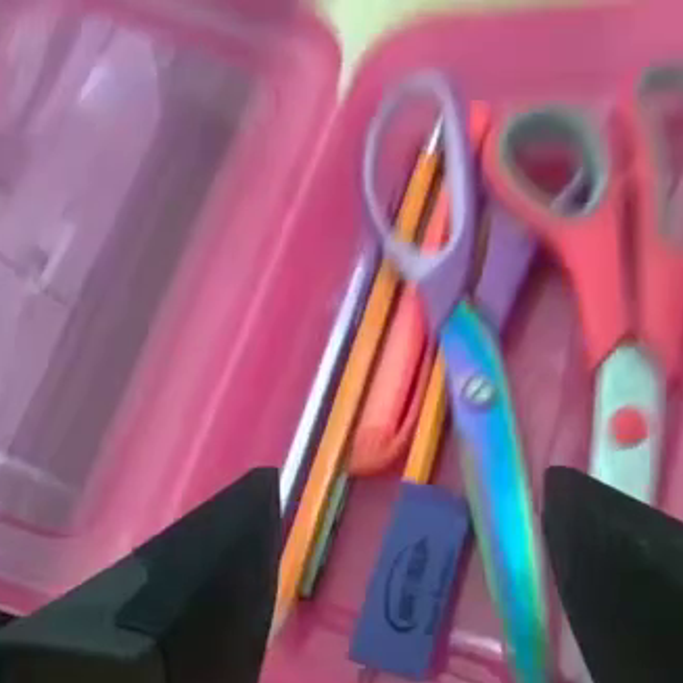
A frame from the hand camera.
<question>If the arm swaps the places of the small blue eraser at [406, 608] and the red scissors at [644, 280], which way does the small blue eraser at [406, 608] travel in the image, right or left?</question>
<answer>right</answer>
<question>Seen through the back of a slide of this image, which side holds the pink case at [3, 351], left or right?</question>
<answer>right</answer>
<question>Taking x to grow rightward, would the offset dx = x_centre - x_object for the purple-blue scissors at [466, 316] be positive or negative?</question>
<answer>negative</answer>
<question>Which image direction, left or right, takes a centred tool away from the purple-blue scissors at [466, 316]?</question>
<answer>left</answer>
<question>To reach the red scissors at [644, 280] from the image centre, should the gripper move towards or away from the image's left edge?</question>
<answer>away from</answer>
